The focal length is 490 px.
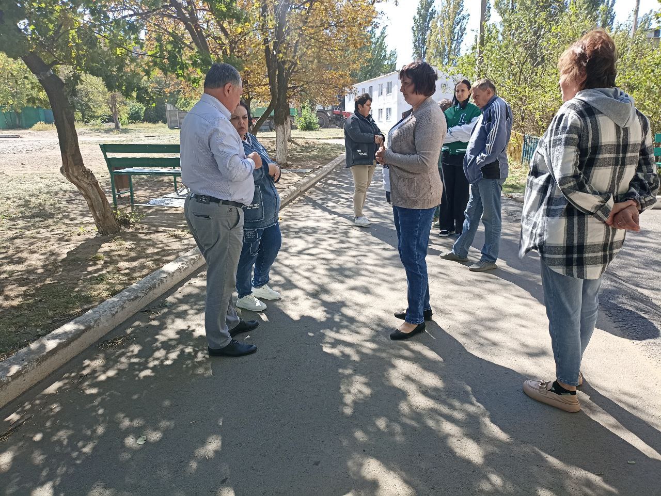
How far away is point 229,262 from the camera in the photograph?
3379mm

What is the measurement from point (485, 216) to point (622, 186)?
2.82 meters

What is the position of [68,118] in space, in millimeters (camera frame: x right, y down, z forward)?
(-3358, -1654, 6336)

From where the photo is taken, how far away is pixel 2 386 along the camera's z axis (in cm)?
312

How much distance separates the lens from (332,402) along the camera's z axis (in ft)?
10.0

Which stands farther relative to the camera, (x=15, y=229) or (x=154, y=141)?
(x=154, y=141)

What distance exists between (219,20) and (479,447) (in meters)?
7.13

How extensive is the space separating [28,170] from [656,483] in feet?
51.4

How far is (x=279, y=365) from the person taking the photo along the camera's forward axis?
139 inches

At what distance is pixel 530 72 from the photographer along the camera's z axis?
1473 centimetres

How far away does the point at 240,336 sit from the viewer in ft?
13.1

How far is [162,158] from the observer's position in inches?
331

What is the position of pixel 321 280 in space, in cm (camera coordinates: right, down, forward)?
(-9, 34, 529)

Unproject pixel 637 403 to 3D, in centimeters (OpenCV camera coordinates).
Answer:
(184, 94, 297)

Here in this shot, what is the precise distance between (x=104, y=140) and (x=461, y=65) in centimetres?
1931

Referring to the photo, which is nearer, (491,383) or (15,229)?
(491,383)

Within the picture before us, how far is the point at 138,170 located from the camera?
8641 millimetres

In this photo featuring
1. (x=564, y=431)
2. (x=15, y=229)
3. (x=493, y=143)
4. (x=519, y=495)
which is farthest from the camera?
(x=15, y=229)

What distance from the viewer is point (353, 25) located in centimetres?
1376

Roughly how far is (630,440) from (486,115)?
3512 mm

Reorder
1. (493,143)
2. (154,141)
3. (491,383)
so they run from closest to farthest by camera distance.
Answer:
(491,383) → (493,143) → (154,141)

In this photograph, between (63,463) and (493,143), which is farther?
(493,143)

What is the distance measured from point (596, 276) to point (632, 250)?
4222 millimetres
